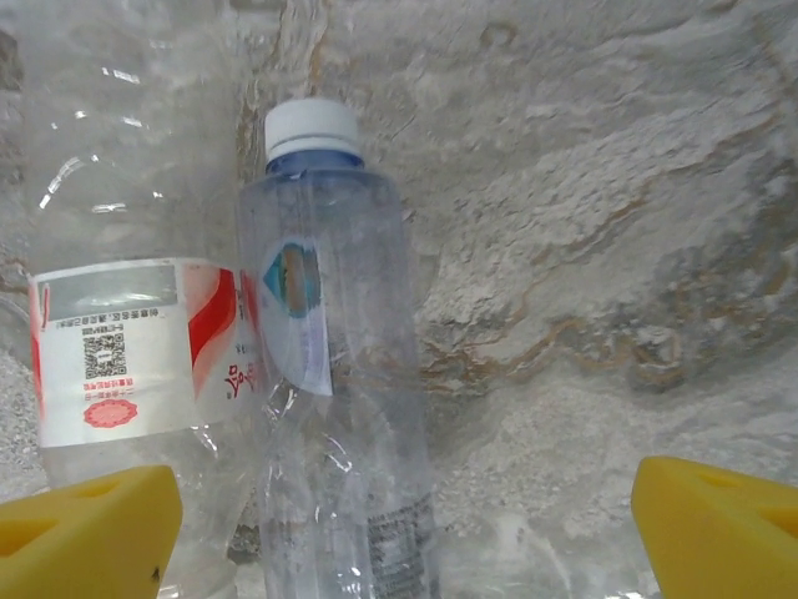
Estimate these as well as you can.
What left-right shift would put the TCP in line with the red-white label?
About 2.8 inches to the left, I think.
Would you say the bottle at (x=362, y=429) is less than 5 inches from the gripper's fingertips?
Yes.
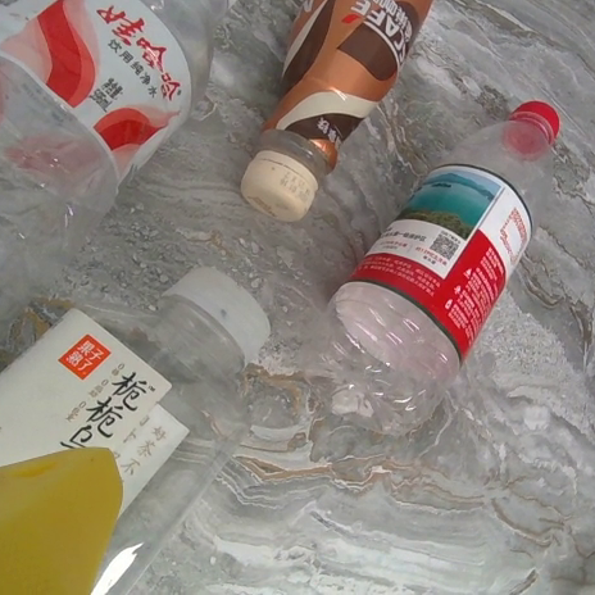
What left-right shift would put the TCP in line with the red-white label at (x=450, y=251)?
About 1.4 inches to the right, I think.
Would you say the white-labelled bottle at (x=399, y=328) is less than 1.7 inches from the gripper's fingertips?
No.
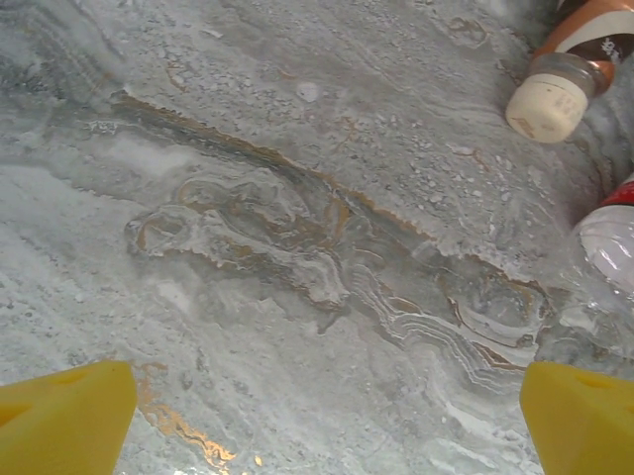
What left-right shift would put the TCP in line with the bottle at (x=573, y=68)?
About 4.4 inches to the right, I think.
